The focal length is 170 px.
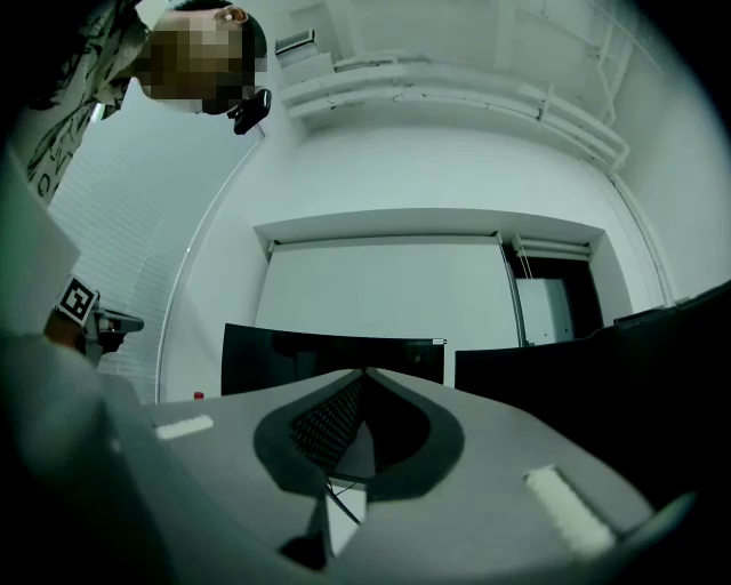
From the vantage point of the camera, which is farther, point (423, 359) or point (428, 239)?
point (428, 239)

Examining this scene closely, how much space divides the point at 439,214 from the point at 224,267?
1033 millimetres

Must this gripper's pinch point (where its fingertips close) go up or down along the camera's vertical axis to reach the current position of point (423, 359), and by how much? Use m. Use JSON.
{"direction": "down", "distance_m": 0.093}

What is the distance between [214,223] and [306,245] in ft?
1.565

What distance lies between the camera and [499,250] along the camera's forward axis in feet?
2.393

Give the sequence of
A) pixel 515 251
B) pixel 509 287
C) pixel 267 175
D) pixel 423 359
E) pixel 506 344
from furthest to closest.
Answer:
pixel 267 175 > pixel 515 251 > pixel 509 287 > pixel 506 344 > pixel 423 359

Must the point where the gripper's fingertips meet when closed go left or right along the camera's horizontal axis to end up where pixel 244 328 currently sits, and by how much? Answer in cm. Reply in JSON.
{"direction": "left", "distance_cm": 34.1}

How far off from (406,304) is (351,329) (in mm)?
256

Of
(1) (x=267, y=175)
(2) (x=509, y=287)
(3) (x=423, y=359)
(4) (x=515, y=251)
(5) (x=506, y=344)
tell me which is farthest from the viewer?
(1) (x=267, y=175)

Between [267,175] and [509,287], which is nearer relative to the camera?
[509,287]

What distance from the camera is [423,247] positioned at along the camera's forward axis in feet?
2.624

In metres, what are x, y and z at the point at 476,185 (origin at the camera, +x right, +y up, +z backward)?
(0.562, 0.521, -0.710)

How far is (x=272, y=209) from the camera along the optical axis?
2.860 feet

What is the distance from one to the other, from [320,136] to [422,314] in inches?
64.32

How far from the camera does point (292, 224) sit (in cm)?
83.4

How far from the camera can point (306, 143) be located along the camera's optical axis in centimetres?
116.9

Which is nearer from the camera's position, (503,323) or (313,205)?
(503,323)

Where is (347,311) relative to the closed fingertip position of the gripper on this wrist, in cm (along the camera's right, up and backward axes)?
(-7.3, -4.8, -64.1)

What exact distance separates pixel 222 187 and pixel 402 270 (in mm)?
972

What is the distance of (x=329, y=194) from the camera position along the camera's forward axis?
2.708 feet

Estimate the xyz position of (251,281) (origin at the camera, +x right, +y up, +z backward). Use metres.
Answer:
(-0.636, 0.037, -0.859)

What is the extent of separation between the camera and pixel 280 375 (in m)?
0.375

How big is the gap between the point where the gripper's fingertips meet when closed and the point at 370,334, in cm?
60.7

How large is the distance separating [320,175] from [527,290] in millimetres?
1389

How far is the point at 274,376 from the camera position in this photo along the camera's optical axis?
1.234ft

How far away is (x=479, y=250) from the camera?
0.747 meters

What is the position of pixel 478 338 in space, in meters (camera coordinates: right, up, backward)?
(0.457, -0.206, -0.618)
